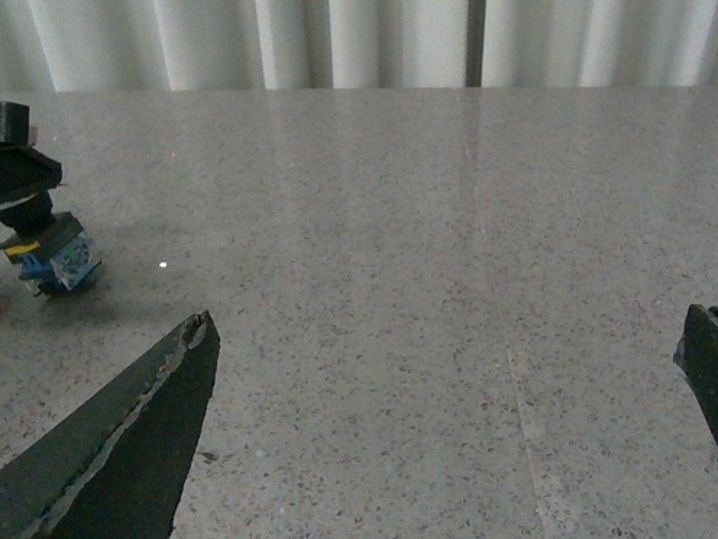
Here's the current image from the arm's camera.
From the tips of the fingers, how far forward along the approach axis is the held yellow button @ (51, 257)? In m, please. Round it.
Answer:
0.19 m along the approach axis.
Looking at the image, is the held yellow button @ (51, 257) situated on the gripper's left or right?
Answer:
Left, judging by the image.
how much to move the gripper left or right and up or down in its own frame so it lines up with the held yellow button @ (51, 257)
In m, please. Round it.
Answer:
The gripper should go 0.20 m to the left and 0.12 m down.
